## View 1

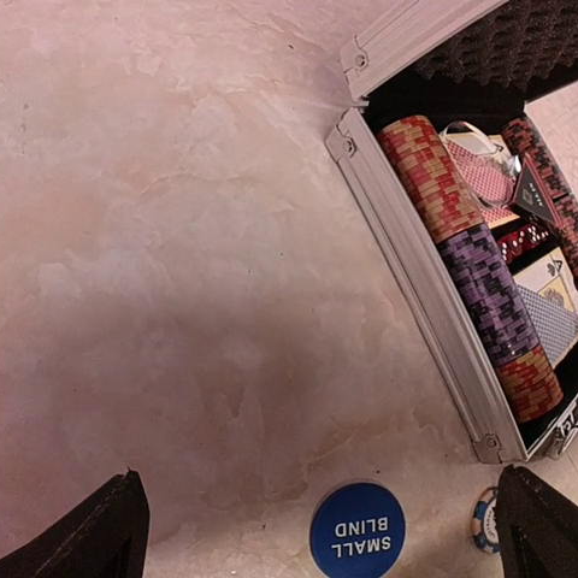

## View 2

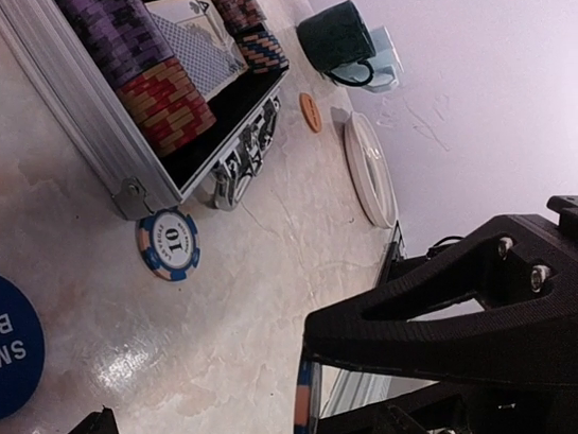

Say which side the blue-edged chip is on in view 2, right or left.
Left.
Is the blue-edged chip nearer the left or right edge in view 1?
Right.
